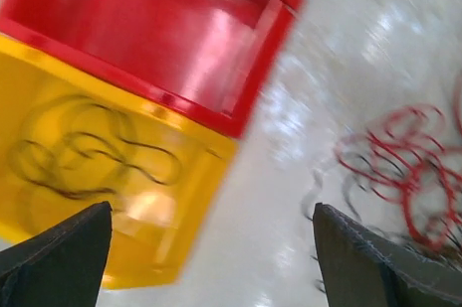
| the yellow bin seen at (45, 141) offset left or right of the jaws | left by 15 centimeters |
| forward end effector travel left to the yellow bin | 14 centimeters |
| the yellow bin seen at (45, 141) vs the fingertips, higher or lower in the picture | higher |
